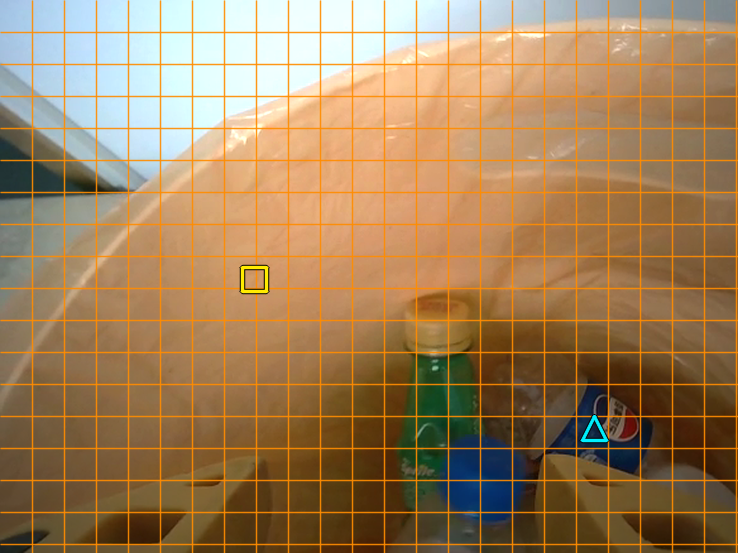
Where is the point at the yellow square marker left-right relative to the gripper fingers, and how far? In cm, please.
5.4 centimetres to the left.

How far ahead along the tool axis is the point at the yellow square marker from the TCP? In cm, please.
9.2 centimetres.

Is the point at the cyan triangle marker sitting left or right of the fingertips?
Right.

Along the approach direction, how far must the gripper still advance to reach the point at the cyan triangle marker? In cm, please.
13.8 centimetres.

